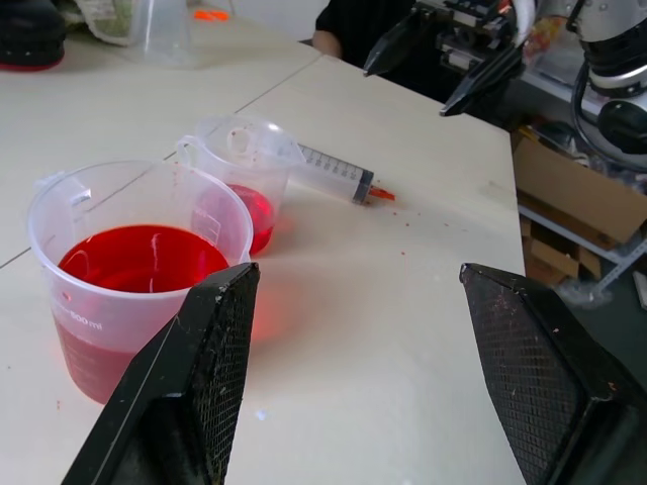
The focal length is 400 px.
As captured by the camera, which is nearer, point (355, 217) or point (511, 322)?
point (511, 322)

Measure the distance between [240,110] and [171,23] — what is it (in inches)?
5.99

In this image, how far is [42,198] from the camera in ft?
0.581

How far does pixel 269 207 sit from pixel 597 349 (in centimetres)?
26.9

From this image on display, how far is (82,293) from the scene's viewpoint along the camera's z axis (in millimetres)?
152

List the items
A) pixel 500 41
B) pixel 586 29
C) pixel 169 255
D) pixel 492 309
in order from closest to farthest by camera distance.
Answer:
pixel 492 309
pixel 169 255
pixel 500 41
pixel 586 29

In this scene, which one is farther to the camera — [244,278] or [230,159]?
[230,159]

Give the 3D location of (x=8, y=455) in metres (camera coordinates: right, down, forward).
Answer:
(-0.150, 0.099, 0.186)

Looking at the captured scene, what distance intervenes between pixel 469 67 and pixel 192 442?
1.023ft

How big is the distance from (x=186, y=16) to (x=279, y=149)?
344mm

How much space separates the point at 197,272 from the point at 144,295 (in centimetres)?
8.2

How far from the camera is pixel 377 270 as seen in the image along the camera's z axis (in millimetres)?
358

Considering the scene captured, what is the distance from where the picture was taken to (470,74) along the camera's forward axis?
0.896 feet

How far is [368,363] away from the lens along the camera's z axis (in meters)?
0.283

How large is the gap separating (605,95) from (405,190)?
0.691 feet

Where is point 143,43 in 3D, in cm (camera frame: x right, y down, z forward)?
(-23.6, -26.4, 50.6)

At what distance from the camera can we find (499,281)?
8.3cm

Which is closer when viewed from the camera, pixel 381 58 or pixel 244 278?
pixel 244 278

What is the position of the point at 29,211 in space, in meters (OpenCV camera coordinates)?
(-0.128, -0.015, 0.169)

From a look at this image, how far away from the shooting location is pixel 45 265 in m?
0.153

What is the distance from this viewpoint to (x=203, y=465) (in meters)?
0.064

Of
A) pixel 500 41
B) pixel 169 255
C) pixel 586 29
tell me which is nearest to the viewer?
pixel 169 255

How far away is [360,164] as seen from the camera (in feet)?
1.598
